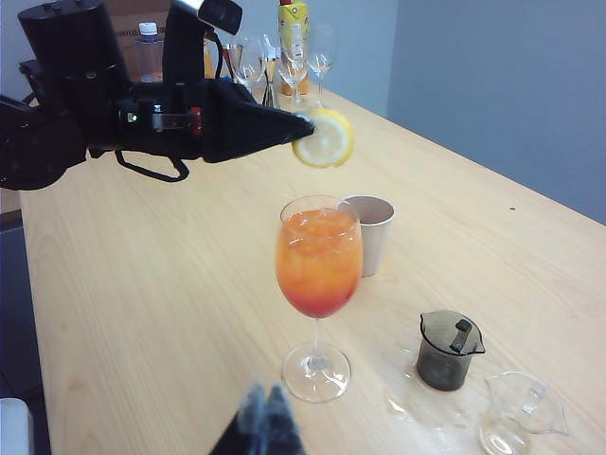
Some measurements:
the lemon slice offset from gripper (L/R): Right 2.0 cm.
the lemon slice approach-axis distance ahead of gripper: 25.3 cm.
